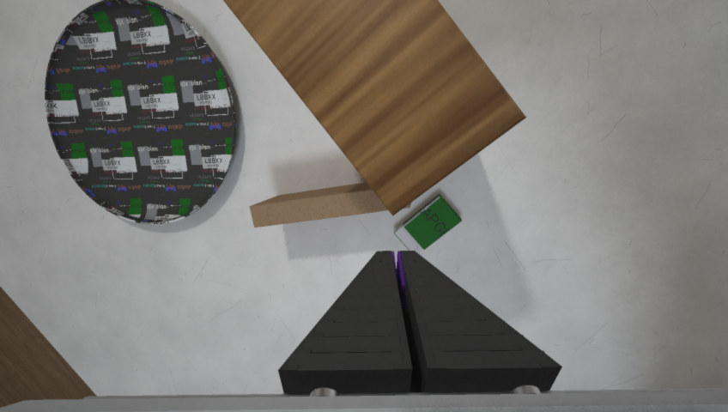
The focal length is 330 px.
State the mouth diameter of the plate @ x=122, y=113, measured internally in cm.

roughly 21 centimetres

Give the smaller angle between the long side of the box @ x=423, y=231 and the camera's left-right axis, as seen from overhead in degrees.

roughly 42°

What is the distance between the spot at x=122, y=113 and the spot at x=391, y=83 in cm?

roughly 34 centimetres

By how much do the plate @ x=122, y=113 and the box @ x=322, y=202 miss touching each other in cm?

roughly 5 centimetres

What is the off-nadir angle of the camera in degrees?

roughly 16°

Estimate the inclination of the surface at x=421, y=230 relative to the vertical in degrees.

roughly 90°

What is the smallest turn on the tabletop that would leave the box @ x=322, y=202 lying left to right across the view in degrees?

roughly 10°

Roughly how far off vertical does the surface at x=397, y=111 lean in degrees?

roughly 90°

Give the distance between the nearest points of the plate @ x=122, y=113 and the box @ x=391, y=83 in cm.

roughly 9 centimetres

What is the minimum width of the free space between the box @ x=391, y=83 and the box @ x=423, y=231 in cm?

roughly 3 centimetres

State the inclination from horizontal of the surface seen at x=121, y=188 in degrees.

roughly 0°

